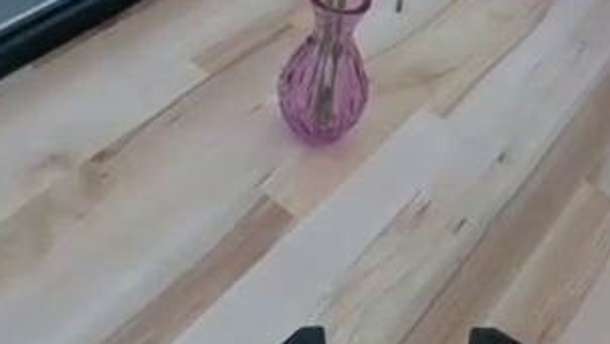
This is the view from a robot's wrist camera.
(1) What is the direct line distance between pixel (x=580, y=92) and pixel (x=132, y=102) in centimetres? Answer in JSON.
Solution: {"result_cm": 35.8}
(2) Which is further into the scene, pixel (x=93, y=292) or pixel (x=376, y=94)? Answer in JSON.
Solution: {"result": "pixel (x=376, y=94)"}
(3) How far back from the lens is pixel (x=198, y=114) in centimetres? Answer in JSON.
Solution: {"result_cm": 47.4}
(4) Compare pixel (x=580, y=92) with pixel (x=382, y=326): which one is closer to the camera? Answer in JSON.
Solution: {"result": "pixel (x=382, y=326)"}
(5) Pixel (x=376, y=94) from pixel (x=382, y=326), distance in centimetres? Answer in JSON.
Solution: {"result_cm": 19.7}
(6) Estimate the real-world distance between pixel (x=400, y=110) and pixel (x=93, y=292). (in centimetres) Answer in JSON.
Solution: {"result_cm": 25.9}
(7) Checking: how far is pixel (x=132, y=102) from my camera right now in centimetres? Answer in JSON.
Solution: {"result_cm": 47.3}
(8) Give the depth of pixel (x=400, y=110) relative to the camera. (in centimetres) Answer in JSON.
Solution: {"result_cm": 50.3}
